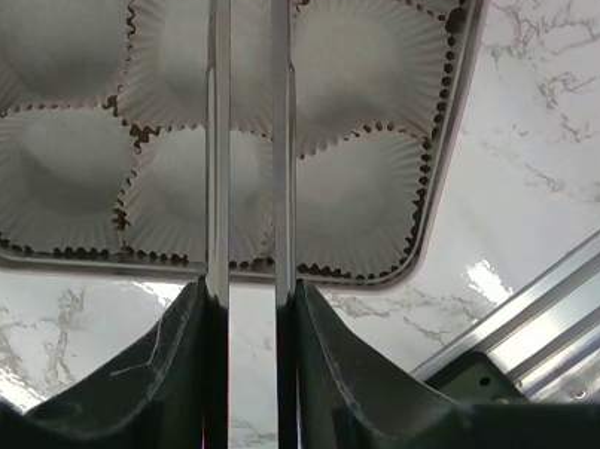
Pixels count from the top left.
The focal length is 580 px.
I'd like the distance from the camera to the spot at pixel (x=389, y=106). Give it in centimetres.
25.6 centimetres.
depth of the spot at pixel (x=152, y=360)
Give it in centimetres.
9.3 centimetres.
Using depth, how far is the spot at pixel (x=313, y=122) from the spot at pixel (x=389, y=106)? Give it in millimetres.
35 millimetres.
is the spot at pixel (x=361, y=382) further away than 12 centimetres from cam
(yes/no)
No.
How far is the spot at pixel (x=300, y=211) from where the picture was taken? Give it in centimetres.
26.7 centimetres.
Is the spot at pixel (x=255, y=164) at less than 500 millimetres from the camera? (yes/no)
Yes.
